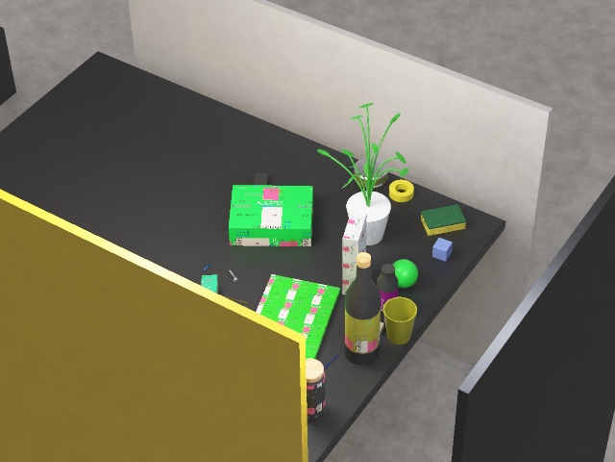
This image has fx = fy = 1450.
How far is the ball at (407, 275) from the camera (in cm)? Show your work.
Actual size ≈ 6.4 cm
Endpoints: (402, 259), (410, 285)
Size in the image = √((410 - 402)² + (285 - 259)²) = 27 px
Depth = focal length × actual size / size in the image = 1450 × 6.4 / 27 = 343.7 cm
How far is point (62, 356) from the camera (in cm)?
321.8
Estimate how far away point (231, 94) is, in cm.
407.4
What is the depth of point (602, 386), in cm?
348.0
